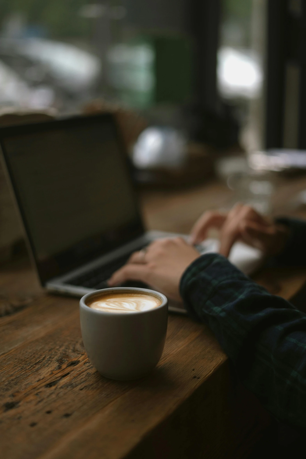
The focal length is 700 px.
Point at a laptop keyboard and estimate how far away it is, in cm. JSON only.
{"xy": [103, 276], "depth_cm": 91.4}
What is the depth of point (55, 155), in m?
0.950
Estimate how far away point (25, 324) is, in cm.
81.1
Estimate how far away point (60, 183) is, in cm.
94.9
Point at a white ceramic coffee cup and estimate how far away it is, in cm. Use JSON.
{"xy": [124, 336], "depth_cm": 67.3}
